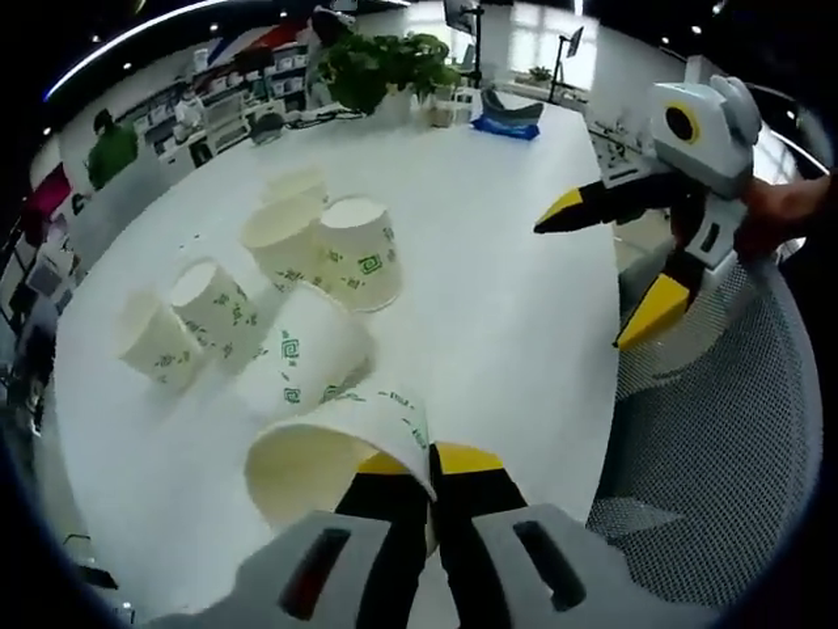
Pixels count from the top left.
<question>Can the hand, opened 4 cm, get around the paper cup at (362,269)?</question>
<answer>No.</answer>
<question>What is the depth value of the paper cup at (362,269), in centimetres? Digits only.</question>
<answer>21.0</answer>
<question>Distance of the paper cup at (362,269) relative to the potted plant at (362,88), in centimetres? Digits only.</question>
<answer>62.3</answer>
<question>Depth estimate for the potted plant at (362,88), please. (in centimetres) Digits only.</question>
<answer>51.3</answer>
